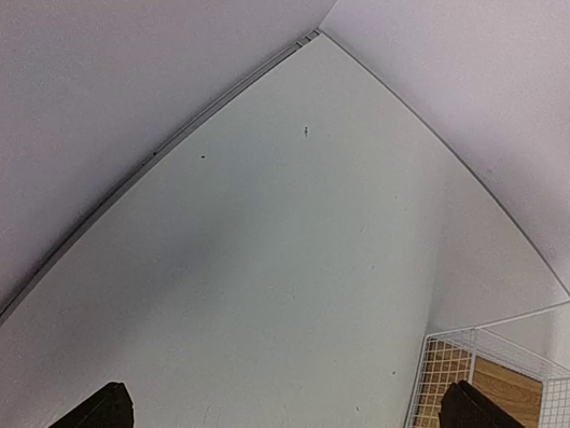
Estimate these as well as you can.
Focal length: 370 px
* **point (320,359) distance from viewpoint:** 13.6 inches
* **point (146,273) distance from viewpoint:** 12.2 inches
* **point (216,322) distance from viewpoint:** 12.6 inches
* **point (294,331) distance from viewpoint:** 13.6 inches
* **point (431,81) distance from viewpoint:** 20.9 inches
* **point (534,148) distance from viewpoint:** 19.4 inches
